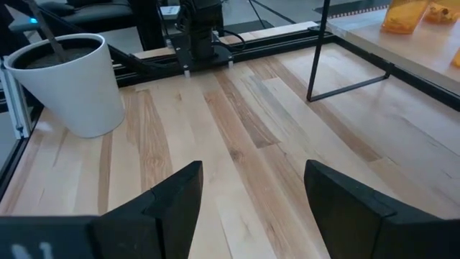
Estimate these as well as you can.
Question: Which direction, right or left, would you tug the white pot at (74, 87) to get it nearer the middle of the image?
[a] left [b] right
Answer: [b]

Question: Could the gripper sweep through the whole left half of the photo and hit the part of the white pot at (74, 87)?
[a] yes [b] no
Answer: [a]

